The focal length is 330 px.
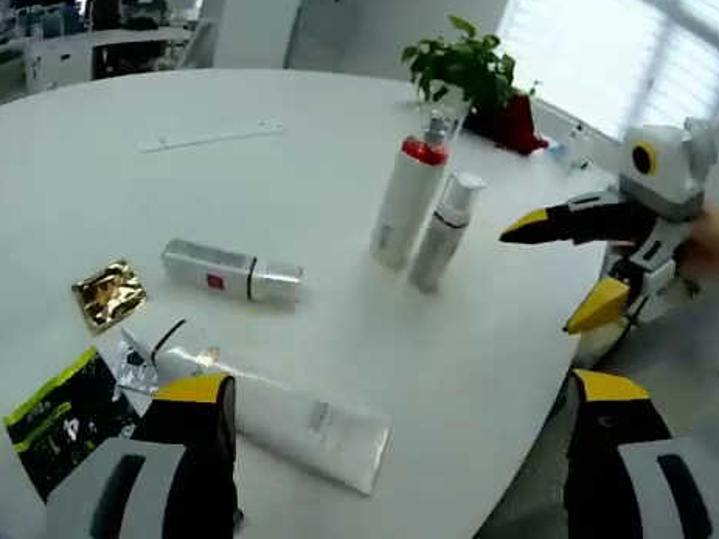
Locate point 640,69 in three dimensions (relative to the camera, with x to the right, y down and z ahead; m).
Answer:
(1.885, -1.316, 1.301)

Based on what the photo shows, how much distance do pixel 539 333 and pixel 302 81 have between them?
101.1 centimetres

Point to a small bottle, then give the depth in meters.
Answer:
(230,274), 0.251 meters

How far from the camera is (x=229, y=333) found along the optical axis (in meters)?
0.24

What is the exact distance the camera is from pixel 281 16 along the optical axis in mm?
2273

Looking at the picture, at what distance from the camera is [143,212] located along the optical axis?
0.31 m

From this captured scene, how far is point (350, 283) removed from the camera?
0.32 metres

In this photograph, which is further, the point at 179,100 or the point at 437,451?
the point at 179,100

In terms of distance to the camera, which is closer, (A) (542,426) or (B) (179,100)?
(A) (542,426)

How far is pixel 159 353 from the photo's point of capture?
18.3 centimetres

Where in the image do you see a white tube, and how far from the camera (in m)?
[283, 410], 0.189 m

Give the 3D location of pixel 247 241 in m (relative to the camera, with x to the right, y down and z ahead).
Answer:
(-0.115, -0.026, 0.324)

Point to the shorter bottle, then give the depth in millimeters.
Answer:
(443, 232), 282 millimeters

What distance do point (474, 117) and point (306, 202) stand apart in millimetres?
847

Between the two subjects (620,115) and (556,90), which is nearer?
(620,115)

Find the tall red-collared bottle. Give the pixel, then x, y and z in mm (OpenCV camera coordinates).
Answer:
(409, 198), at (45, -66, 297)

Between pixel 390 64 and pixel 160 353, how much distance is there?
310.9cm

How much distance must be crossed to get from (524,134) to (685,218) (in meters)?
0.90

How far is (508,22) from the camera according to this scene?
1.81 m

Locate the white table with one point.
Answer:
(86, 190)

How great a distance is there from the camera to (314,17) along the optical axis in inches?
112.99

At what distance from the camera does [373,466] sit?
0.612 feet
